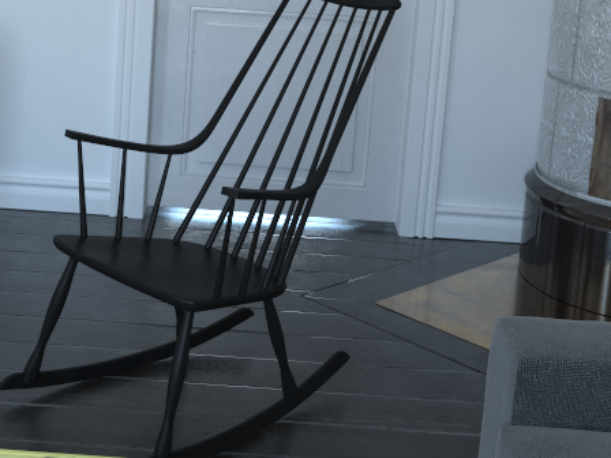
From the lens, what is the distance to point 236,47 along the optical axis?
4245mm

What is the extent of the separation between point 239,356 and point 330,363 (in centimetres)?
31

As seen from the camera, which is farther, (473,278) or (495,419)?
(473,278)

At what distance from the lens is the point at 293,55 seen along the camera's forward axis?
4.26 m

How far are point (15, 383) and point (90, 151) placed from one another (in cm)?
149

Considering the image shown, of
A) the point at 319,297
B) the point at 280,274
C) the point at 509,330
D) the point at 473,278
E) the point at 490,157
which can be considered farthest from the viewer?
the point at 490,157

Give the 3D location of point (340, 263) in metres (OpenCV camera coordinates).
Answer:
(0.11, 0.11, 4.07)

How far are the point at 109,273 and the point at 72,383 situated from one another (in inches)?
18.4

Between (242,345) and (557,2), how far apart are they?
151 centimetres

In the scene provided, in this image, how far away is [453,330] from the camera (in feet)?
11.8

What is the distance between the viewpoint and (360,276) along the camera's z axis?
398cm

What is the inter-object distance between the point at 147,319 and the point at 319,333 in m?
0.49

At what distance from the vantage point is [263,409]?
116 inches

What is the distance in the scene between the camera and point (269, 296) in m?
2.83

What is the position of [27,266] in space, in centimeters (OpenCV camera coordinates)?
(-87, 12, 380)

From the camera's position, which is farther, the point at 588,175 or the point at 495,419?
the point at 588,175

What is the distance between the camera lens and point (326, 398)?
3.13 metres

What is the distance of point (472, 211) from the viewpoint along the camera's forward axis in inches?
173

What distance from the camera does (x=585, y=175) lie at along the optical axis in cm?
379

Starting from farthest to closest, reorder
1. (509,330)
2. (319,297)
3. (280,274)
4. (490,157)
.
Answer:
(490,157) > (319,297) > (280,274) > (509,330)

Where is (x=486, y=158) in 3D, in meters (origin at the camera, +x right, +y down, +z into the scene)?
(0.64, -0.25, 4.36)

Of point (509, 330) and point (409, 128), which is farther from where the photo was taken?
point (409, 128)

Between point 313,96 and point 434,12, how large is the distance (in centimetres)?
53
